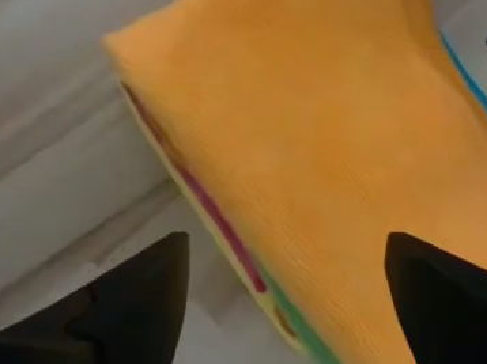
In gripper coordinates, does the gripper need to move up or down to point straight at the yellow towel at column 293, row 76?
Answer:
up
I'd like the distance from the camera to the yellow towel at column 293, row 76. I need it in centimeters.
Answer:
18.3 cm
